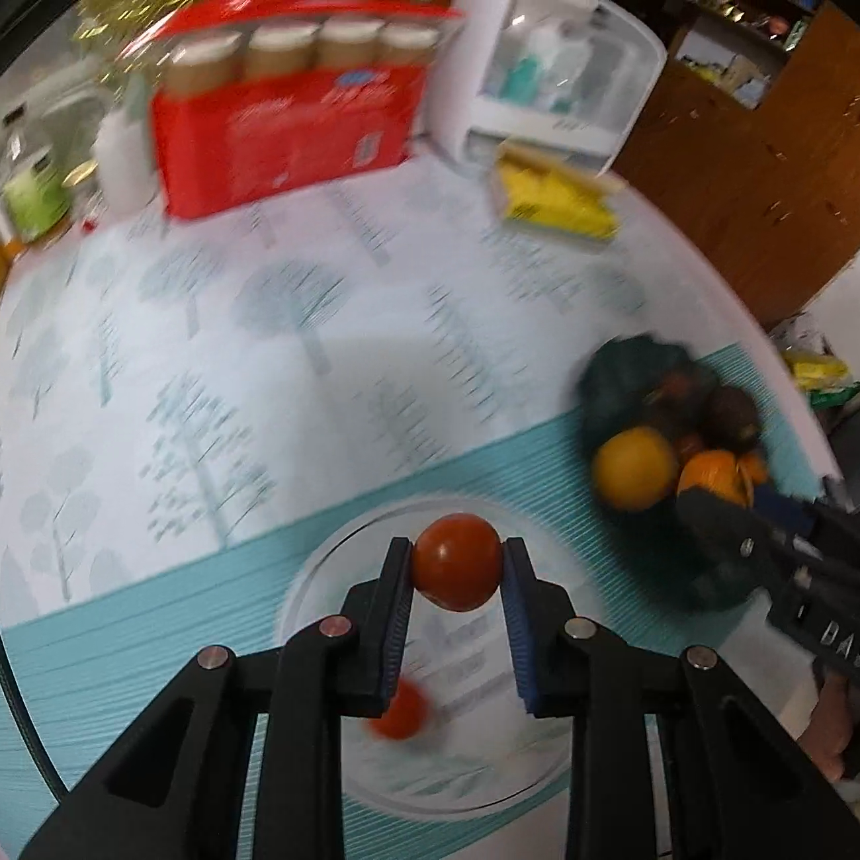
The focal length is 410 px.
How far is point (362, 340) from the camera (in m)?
0.278
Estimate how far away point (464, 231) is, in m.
0.361
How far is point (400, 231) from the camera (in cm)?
34.0
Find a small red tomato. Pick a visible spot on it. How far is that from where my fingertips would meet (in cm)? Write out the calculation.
Where the fingertips would meet: at (449, 554), depth ≈ 13.1 cm
Small red tomato: at (458, 559), depth ≈ 10.5 cm
Ahead = object depth − fingertip depth = 10.5 − 13.1 = -2.6 cm
Right of the fingertips ≈ 0.2 cm
Down from the fingertips ≈ -0.5 cm
Straight-line distance = √(ahead² + right² + down²) = √((-2.6)² + 0.2² + (-0.5)²) = 2.7 cm
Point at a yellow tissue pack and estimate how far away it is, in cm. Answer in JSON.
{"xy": [538, 189], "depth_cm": 34.4}
